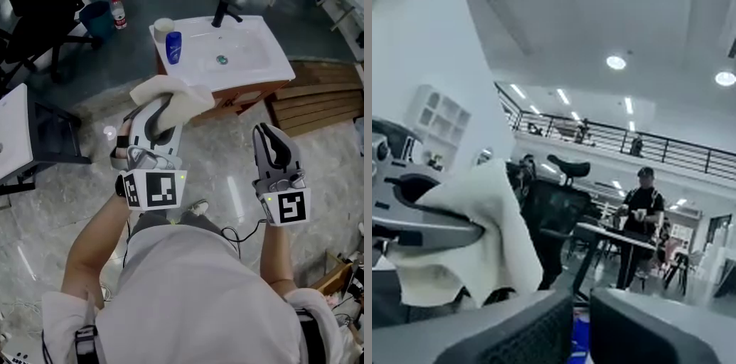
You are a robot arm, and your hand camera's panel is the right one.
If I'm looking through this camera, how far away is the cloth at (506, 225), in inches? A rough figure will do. 8 inches.
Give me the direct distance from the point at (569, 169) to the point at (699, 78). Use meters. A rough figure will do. 6.20 meters.
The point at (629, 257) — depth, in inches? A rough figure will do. 84 inches.
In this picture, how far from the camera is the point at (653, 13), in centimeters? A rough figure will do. 434 centimeters.
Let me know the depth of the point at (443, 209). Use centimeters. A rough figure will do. 23 centimeters.
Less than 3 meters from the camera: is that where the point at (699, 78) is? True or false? False.
